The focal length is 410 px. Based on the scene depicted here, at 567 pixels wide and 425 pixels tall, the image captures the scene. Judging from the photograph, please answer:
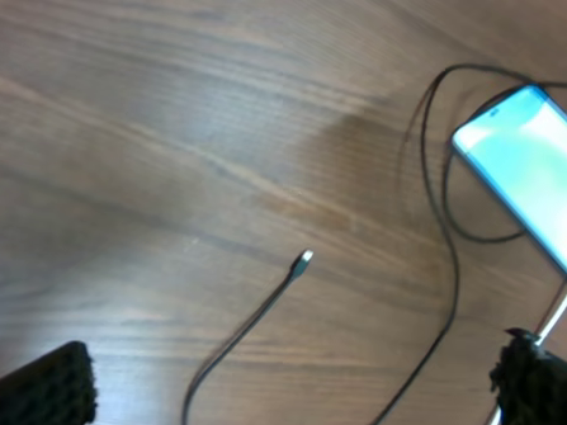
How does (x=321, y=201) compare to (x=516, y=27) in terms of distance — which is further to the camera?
(x=516, y=27)

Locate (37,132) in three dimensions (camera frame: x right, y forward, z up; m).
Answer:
(-0.204, 0.341, 0.066)

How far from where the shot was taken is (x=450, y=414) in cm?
54.9

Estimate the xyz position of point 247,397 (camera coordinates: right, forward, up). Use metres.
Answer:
(-0.039, 0.446, -0.203)

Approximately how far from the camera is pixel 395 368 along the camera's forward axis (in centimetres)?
50.4

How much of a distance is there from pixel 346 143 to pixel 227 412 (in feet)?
1.03

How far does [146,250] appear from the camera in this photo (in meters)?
0.39

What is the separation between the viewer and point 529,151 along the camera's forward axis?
0.27 metres

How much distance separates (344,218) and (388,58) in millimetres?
173

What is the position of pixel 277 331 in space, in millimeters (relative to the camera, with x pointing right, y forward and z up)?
(-7, 444, -129)

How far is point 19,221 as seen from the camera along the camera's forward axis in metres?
0.35

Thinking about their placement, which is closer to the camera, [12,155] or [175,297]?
[12,155]

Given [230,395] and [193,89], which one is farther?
[230,395]

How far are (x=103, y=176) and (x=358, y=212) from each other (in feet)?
0.84

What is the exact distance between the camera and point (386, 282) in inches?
18.81

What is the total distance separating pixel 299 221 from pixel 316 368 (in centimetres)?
17.5

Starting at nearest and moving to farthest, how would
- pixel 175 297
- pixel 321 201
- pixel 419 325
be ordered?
1. pixel 175 297
2. pixel 321 201
3. pixel 419 325

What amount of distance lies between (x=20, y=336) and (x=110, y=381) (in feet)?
0.30

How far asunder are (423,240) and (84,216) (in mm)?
362

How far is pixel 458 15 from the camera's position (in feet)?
1.47

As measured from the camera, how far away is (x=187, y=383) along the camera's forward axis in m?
0.42

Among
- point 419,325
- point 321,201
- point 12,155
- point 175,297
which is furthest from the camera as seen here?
point 419,325

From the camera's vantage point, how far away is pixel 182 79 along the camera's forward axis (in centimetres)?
37.0
